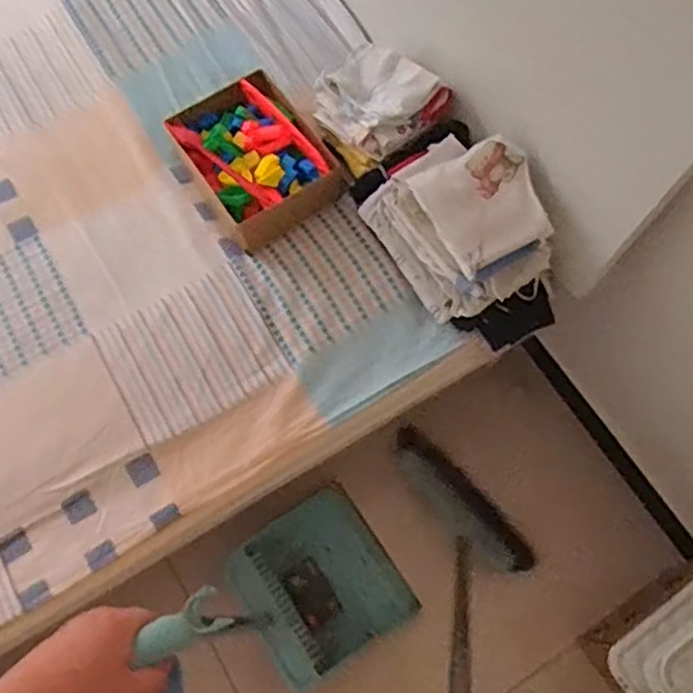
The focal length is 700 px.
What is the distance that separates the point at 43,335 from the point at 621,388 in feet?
3.18

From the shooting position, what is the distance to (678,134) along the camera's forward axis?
1012 mm

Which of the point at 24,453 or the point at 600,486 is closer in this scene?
the point at 24,453

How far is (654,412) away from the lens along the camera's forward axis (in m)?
1.23

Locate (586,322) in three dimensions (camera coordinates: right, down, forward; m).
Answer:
(0.447, -0.045, 1.297)

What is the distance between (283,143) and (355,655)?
0.86m

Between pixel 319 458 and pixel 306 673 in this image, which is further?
pixel 306 673

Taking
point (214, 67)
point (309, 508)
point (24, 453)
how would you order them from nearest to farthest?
point (24, 453)
point (214, 67)
point (309, 508)

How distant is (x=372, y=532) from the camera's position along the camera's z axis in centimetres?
129.4

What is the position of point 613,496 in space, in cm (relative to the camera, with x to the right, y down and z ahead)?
(50.3, 28.2, 131.3)

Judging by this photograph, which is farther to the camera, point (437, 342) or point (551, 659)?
point (551, 659)

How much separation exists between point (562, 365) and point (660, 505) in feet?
0.99

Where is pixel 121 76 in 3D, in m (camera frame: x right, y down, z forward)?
(-0.345, -0.415, 1.071)

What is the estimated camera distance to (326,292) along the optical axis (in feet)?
3.17

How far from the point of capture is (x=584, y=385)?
1.32 meters

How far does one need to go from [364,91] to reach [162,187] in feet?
1.06

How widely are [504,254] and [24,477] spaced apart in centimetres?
66.9

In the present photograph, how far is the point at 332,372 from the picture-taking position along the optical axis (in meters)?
0.93

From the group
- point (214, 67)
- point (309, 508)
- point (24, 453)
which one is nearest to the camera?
point (24, 453)

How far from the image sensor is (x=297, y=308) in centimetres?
95.1

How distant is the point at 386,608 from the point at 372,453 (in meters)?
0.27

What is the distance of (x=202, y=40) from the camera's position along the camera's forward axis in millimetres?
1098

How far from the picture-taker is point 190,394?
0.92m
